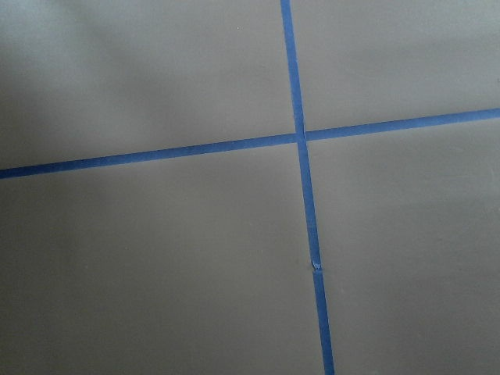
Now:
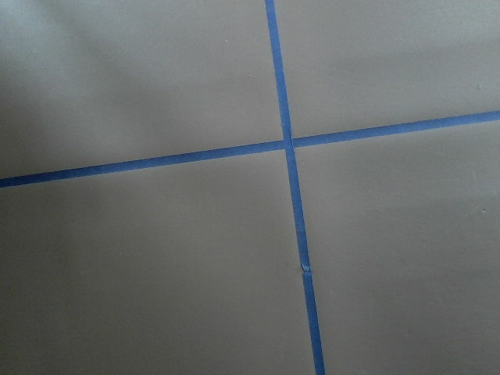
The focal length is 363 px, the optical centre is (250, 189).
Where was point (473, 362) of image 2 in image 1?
[486, 364]
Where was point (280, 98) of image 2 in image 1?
[292, 90]
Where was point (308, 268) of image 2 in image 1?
[319, 266]
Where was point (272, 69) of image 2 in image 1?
[285, 59]
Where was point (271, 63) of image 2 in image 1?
[284, 53]
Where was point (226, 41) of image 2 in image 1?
[238, 28]
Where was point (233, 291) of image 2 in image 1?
[241, 288]
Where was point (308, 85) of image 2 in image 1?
[323, 76]
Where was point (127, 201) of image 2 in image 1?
[133, 194]
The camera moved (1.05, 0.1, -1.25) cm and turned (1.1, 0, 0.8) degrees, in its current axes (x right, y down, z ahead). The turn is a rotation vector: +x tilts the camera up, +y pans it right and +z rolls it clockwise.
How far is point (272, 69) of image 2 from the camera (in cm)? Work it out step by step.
Match in image 1: (285, 59)
Lens distortion: small
With the camera's turn undone = (285, 59) rotated by (-1.1, 0, -0.8) degrees = (283, 66)
Disparity in x = 283 - 272 = 11 px
Pixels from centre = 283 - 250 = 33 px
Depth = (focal length · move right - pixels from centre · move ahead) / disparity = (363 · 1.05 - 33 · (-1.25)) / 11 = (381.15 - (-41.25)) / 11 = 422.4 / 11 = 38.4 cm
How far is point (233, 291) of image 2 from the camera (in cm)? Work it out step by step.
Match in image 1: (241, 288)
Lens distortion: small
With the camera's turn undone = (241, 288) rotated by (-1.1, 0, -0.8) degrees = (242, 296)
Disparity in x = 242 - 233 = 9 px, too small to triangulate
Depth ≈ 38.2 cm
